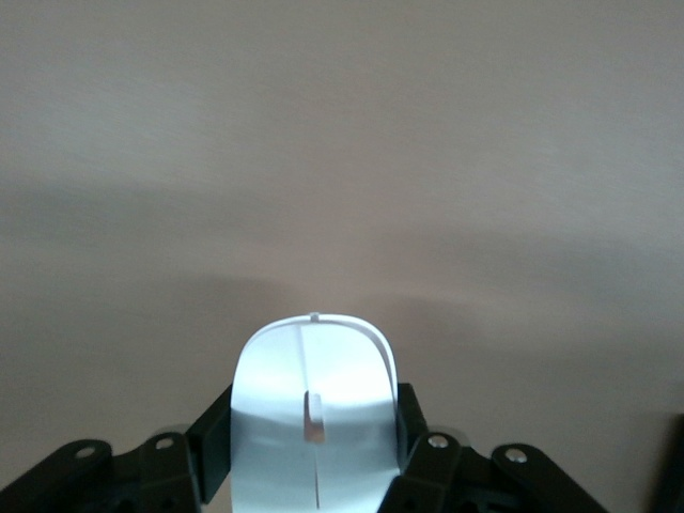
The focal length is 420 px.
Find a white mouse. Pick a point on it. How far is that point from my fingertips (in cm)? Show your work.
Where the fingertips would meet: at (319, 417), depth ~ 16.4 cm
White mouse: at (314, 398), depth ~ 12.6 cm
Ahead = object depth - fingertip depth = 12.6 - 16.4 = -3.8 cm
Right of the fingertips ~ 0.1 cm
Down from the fingertips ~ -2.1 cm
Distance = sqrt(ahead**2 + right**2 + down**2) = sqrt((-3.8)**2 + 0.1**2 + (-2.1)**2) = 4.3 cm
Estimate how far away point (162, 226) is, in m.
0.23
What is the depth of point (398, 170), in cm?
22.1
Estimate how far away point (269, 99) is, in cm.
21.8
